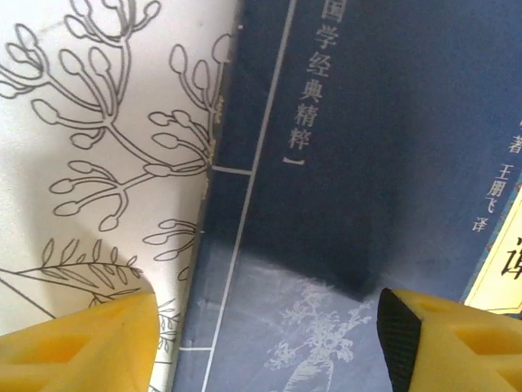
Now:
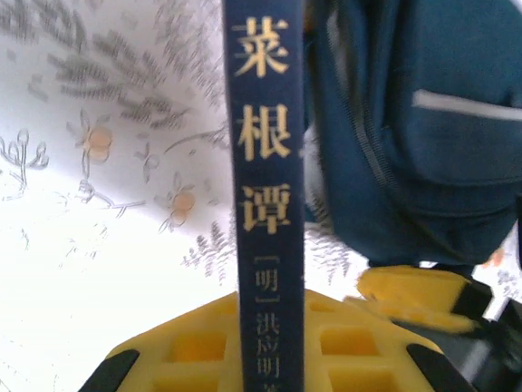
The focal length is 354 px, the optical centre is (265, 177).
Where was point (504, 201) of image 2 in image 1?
out of view
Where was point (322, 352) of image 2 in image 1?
on the gripper
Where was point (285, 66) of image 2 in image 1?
moved
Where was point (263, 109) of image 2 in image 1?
moved
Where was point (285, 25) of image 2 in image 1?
moved
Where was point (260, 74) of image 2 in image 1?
moved
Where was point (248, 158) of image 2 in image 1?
moved
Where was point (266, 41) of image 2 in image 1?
moved
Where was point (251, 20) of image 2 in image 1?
moved
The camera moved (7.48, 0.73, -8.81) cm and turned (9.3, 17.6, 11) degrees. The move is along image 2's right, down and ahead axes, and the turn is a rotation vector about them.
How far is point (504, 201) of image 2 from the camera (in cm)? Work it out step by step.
Same point in image 1: out of view, so can't triangulate
Depth by eye ≈ 32.5 cm
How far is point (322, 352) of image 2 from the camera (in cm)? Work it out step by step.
Same point in image 1: it moves with the camera, so can't triangulate
Depth by eye ≈ 6.3 cm
